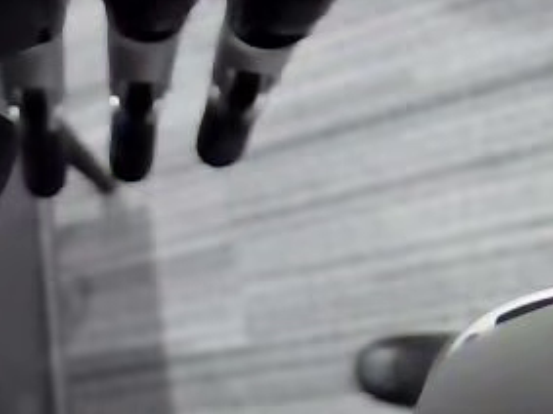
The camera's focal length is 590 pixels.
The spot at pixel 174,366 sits 598 mm from the camera.
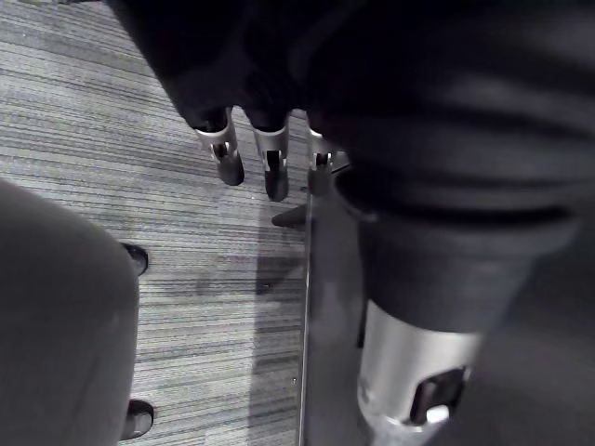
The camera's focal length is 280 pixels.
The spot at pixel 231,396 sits 597 mm from the camera.
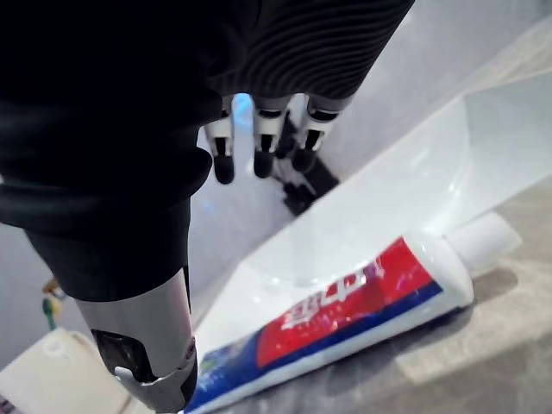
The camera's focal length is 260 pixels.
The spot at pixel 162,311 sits 75 mm from the camera.
